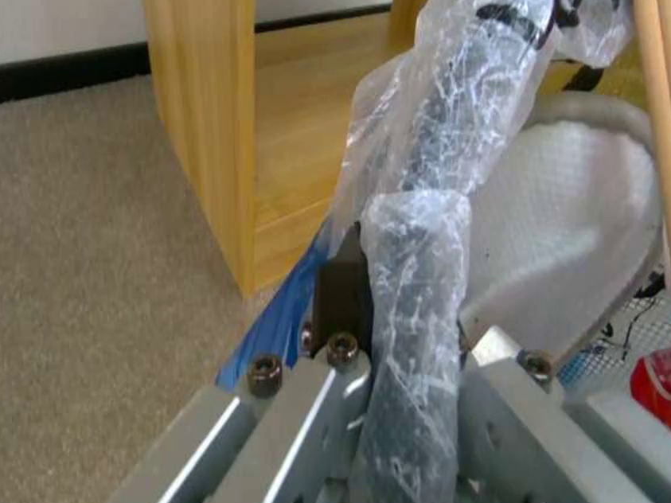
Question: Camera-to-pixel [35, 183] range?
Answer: ~0.591 m

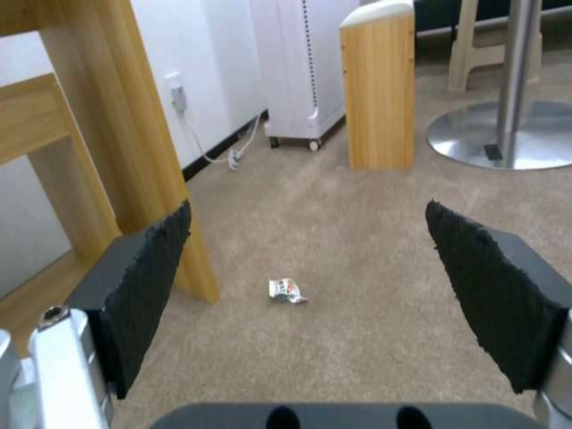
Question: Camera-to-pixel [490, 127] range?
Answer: ~1.149 m

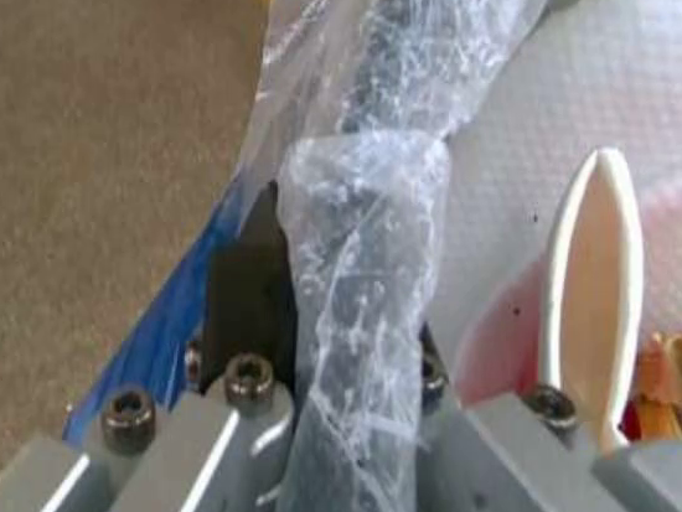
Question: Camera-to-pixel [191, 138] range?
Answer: ~0.600 m

